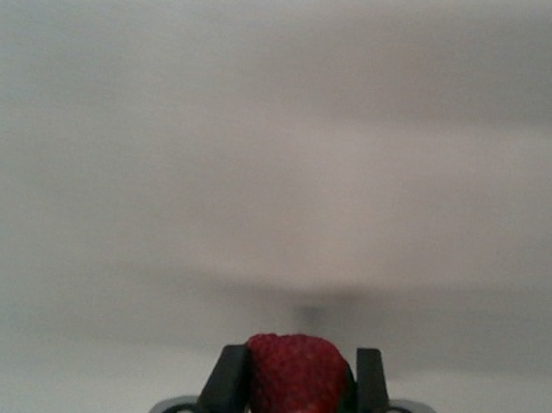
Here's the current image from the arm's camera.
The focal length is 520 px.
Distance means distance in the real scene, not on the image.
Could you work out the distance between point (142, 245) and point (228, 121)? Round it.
Best guess: 0.06 metres.
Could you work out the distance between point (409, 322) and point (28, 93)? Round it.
Best guess: 0.15 metres.
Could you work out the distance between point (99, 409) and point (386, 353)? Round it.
Best guess: 0.12 metres.
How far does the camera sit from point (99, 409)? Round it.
The camera is 0.23 metres from point (99, 409).
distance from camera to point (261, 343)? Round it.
It's roughly 0.16 metres from the lens.
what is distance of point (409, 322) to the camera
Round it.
I'd estimate 0.18 metres.
